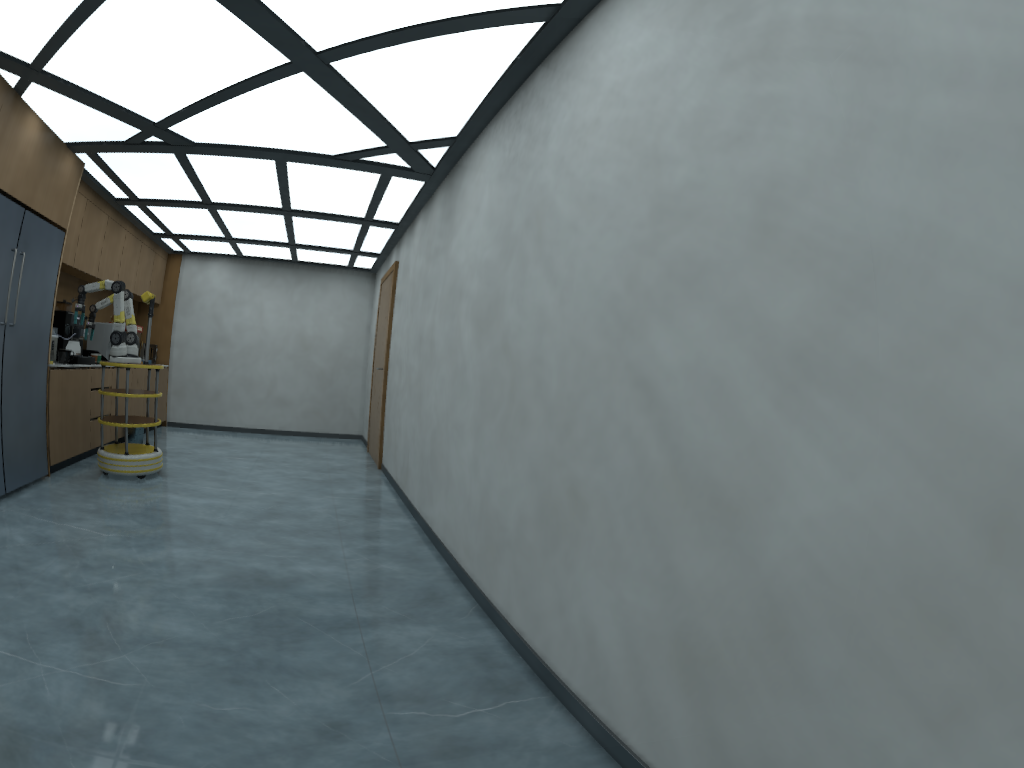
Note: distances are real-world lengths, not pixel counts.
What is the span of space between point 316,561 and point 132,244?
4457 millimetres

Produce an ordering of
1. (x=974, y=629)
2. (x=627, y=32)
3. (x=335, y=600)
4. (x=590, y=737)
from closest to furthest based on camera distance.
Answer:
(x=974, y=629) < (x=590, y=737) < (x=627, y=32) < (x=335, y=600)

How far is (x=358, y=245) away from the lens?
5041mm

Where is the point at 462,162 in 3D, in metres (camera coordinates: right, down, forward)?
(-0.313, -1.399, 2.721)

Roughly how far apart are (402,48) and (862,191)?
195.7 centimetres

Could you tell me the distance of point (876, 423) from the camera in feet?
1.80

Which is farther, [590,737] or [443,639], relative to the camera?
[443,639]

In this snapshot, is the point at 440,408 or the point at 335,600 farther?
the point at 440,408

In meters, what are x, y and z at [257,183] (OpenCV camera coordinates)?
(-2.081, -1.640, 3.198)

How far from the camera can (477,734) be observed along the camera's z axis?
105.1 centimetres

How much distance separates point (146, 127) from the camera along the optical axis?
2008mm

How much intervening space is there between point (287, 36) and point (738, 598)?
2492 mm

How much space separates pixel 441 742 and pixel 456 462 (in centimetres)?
145.5

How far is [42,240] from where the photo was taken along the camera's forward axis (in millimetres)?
1937

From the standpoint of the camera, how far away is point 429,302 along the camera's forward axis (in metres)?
3.14

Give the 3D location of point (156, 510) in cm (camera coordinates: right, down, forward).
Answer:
(-225.6, 80.3, 229.8)

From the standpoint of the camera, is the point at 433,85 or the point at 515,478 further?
the point at 433,85

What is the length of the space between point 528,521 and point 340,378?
5.37m

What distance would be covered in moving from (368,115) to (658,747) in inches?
117.55

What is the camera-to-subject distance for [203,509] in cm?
252.8

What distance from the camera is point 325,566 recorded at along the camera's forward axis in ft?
6.84

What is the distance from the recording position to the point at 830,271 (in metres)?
0.63

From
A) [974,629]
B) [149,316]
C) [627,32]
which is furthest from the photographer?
[149,316]
